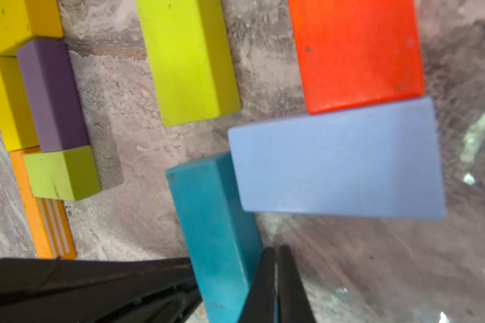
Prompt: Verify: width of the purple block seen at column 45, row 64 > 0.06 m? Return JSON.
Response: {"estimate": false}

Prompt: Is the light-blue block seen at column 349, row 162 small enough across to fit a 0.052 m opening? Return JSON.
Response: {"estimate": true}

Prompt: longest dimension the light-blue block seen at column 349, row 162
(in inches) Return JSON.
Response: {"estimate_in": 2.3}

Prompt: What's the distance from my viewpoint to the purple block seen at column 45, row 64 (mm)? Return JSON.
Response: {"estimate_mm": 134}

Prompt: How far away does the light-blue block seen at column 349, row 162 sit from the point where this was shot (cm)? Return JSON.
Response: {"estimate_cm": 6.4}

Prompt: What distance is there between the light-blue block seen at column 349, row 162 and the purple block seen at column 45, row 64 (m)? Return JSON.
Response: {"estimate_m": 0.172}

